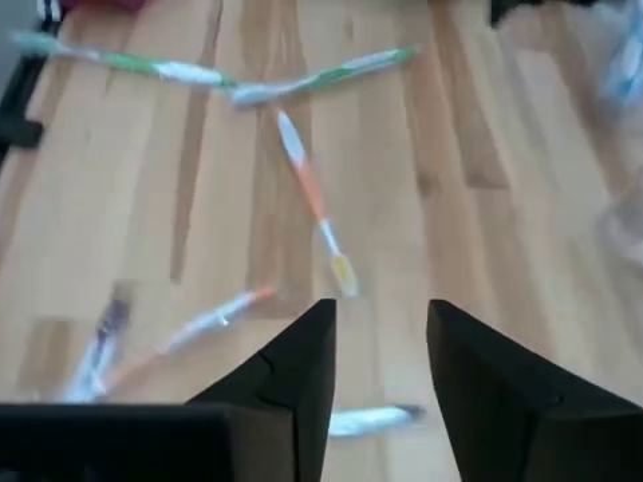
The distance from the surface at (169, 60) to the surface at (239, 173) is 6 in.
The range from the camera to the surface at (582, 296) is 13 in.
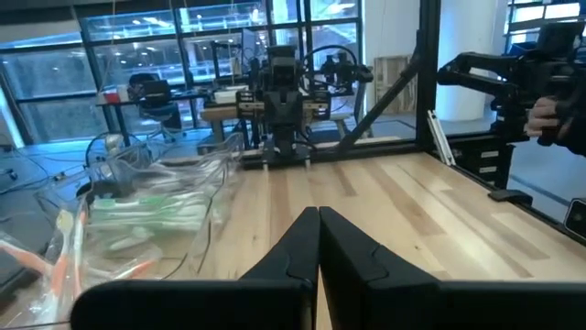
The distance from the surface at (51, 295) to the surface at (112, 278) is 2 in.
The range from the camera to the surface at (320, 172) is 28 in.
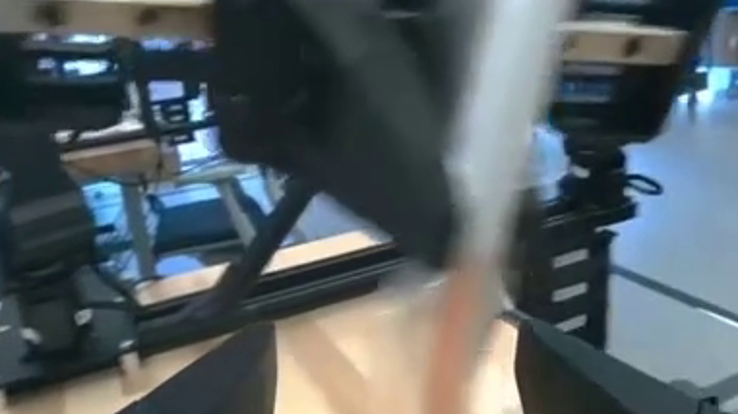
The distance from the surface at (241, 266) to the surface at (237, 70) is 18 in.
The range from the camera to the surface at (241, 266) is 23 in.
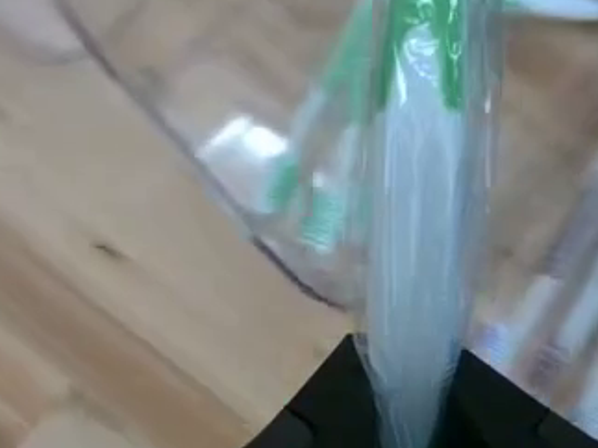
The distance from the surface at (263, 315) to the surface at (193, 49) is 5 in.
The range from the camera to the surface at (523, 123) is 12 in.
